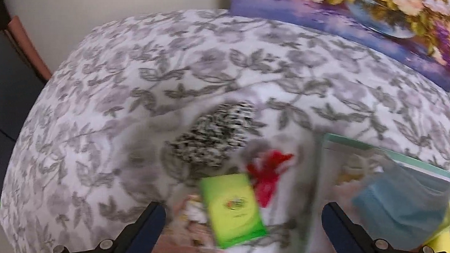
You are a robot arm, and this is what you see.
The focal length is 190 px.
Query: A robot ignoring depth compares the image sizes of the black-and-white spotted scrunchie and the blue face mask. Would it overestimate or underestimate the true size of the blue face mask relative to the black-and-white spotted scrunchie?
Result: overestimate
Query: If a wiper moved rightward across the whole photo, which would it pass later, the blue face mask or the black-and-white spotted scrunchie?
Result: the blue face mask
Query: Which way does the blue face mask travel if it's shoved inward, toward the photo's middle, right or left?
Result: left
